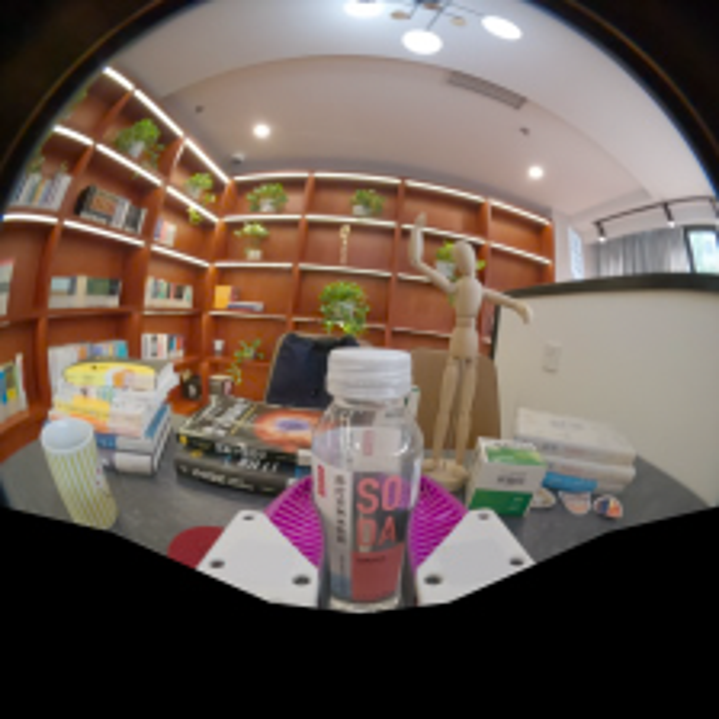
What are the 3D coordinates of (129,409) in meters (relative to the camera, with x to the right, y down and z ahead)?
(-0.323, 0.072, 0.283)

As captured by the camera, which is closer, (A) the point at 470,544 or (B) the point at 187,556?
(A) the point at 470,544

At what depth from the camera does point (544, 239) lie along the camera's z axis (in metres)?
2.16

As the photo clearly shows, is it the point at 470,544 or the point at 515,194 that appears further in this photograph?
the point at 515,194

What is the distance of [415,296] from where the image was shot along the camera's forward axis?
2.36m

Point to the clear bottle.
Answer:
(370, 483)

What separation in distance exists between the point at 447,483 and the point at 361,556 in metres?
0.28

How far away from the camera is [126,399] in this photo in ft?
0.95

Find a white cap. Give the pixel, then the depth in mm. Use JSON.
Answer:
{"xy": [370, 373], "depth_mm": 98}

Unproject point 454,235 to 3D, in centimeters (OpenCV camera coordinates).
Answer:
(78.6, -103.3, 212.6)

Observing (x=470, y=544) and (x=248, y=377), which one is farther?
(x=248, y=377)

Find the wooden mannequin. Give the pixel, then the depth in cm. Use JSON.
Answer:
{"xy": [470, 322], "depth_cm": 33.4}

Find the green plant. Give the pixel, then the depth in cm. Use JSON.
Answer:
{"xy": [341, 309], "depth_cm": 211.5}

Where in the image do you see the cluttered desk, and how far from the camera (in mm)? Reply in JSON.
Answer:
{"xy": [194, 515], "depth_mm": 220}

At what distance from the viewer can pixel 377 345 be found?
2416mm

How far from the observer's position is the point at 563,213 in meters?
2.00

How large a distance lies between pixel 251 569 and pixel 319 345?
36.30 inches

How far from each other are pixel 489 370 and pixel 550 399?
0.28 m

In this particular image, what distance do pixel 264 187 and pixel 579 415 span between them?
2.59 m

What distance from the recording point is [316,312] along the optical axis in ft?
7.78

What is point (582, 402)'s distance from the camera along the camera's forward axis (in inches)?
23.90

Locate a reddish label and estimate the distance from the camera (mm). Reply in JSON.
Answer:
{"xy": [370, 531], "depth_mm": 94}

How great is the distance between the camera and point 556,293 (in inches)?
30.12
